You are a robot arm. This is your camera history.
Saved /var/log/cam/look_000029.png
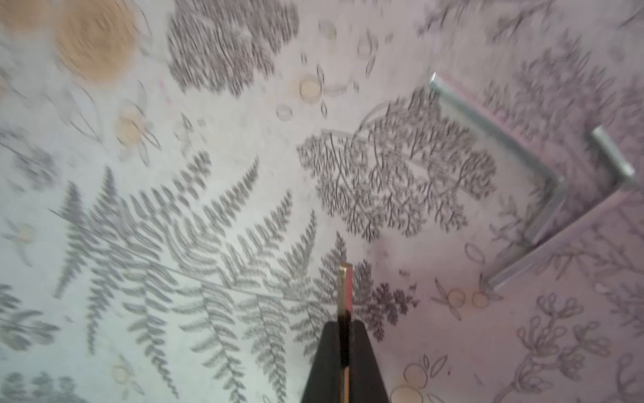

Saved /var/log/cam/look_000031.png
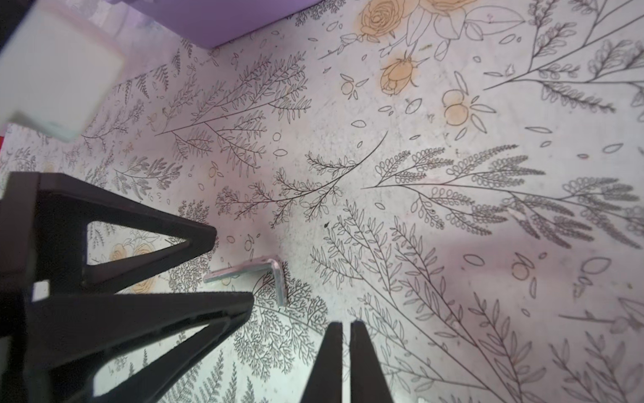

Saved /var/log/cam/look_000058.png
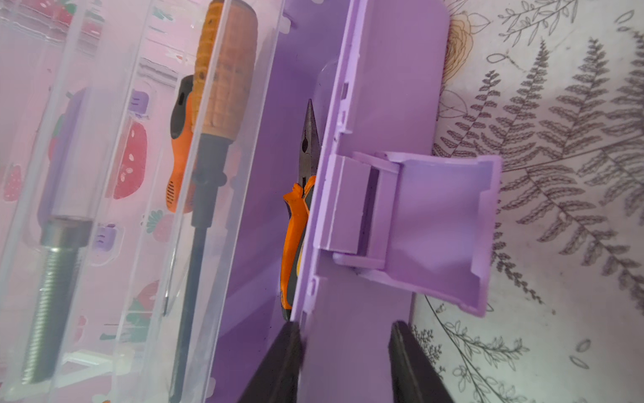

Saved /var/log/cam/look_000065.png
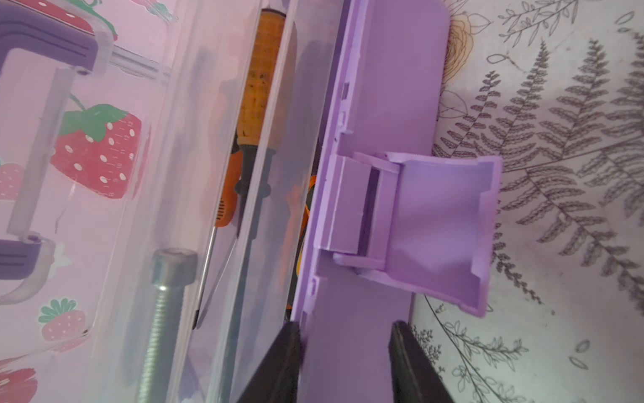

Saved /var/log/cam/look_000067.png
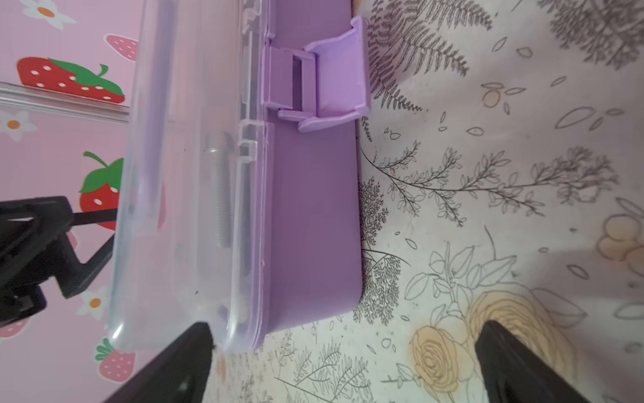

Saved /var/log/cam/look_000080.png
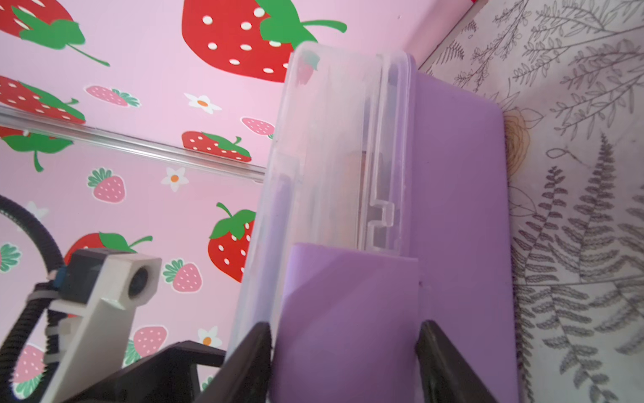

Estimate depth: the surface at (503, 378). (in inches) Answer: 5.0 in.
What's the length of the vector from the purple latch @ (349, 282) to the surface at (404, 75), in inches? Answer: 4.0 in.
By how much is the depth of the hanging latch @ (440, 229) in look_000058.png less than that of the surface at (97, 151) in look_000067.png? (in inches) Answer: 24.0 in.
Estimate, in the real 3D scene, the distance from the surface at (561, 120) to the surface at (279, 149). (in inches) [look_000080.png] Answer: 5.3 in.
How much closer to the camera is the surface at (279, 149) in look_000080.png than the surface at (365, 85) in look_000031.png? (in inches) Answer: 0.9 in.
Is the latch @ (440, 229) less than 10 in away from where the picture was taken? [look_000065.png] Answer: Yes.
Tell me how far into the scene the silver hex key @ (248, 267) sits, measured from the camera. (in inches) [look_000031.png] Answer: 7.2 in.
